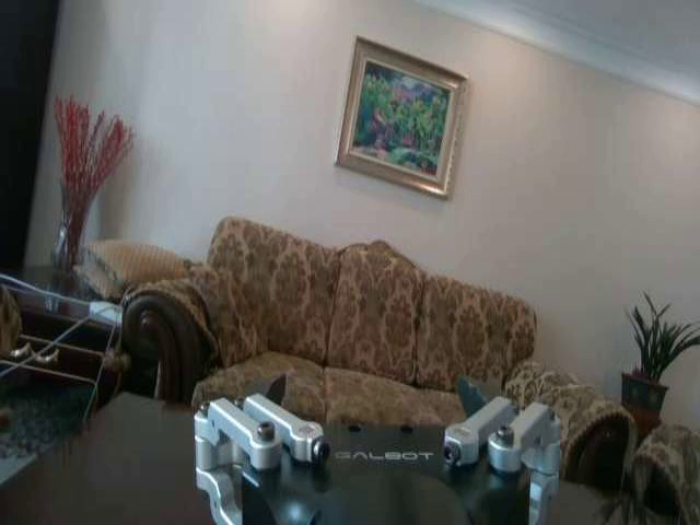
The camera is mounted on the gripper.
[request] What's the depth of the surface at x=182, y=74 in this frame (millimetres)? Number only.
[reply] 2226
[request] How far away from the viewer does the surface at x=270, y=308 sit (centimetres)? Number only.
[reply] 195.8
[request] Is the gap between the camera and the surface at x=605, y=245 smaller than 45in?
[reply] nope
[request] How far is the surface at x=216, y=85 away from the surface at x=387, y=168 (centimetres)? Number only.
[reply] 117.4
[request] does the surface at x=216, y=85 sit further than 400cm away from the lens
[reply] nope
